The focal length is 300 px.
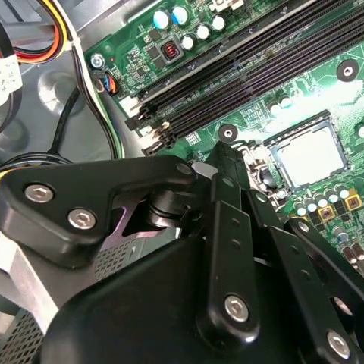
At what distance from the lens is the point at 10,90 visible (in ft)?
0.38

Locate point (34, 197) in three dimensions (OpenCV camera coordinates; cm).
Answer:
(-3.5, 0.4, 7.4)

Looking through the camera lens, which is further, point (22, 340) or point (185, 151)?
point (185, 151)

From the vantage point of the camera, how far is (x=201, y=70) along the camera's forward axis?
6.33 inches

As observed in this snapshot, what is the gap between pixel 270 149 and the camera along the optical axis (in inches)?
7.20

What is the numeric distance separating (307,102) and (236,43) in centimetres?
6.3

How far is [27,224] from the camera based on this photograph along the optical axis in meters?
0.07

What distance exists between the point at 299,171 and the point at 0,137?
0.20 meters

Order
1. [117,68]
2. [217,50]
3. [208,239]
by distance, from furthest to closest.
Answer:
[117,68] > [217,50] > [208,239]

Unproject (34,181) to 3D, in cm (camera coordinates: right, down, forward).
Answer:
(-3.7, 0.0, 7.8)

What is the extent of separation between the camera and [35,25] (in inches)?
5.36

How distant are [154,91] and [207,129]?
0.05 m

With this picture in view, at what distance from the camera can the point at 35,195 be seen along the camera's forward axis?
7.4cm

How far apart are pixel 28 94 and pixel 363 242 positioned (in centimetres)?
25.5

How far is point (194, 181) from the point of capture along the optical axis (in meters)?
0.11

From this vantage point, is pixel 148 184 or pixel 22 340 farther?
pixel 22 340

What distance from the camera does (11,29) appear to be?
0.12 meters

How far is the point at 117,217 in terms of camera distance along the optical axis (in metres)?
0.10

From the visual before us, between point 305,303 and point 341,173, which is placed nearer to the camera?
point 305,303

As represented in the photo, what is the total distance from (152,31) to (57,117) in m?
0.09

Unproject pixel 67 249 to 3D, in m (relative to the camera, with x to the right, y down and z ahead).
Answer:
(-0.026, 0.016, 0.070)

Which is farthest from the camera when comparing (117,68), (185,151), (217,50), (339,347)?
(185,151)

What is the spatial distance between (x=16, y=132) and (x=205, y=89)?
0.436 ft
